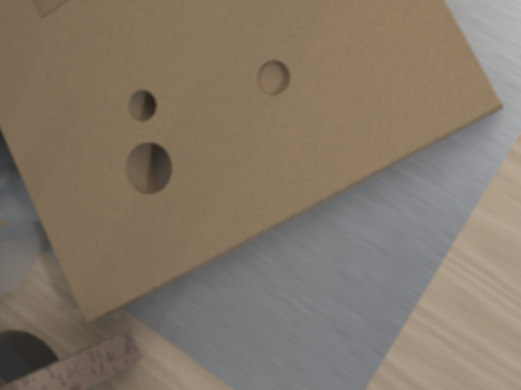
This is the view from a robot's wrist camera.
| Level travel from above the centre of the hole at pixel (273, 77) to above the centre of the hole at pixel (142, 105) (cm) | 6 |
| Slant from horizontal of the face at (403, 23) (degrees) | 0 |
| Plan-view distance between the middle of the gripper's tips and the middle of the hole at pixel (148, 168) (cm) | 12 |
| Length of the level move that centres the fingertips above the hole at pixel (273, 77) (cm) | 11 |
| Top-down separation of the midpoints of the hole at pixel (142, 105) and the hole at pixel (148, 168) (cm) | 3 |
